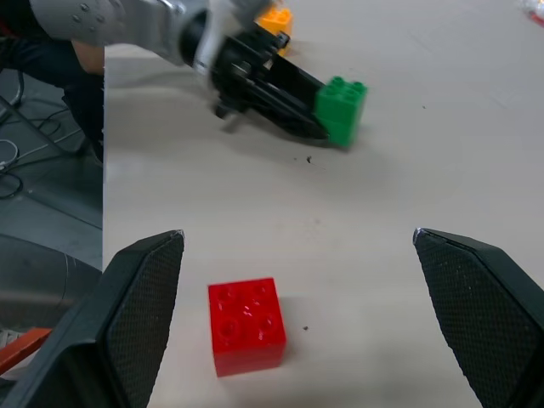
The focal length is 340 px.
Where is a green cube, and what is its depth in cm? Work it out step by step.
Location: (341, 108)
Endpoints: (329, 141), (345, 79)
Apparent size = √((345 − 329)² + (141 − 79)²) = 64 px
True size ≈ 4.9 cm
Distance from the camera = focal length × true size / apparent size = 340 × 4.9 / 64 = 26.0 cm
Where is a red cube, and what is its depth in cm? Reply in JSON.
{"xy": [247, 325], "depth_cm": 14.0}
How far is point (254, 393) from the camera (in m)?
0.154
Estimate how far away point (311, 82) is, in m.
0.269
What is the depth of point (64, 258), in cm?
41.7
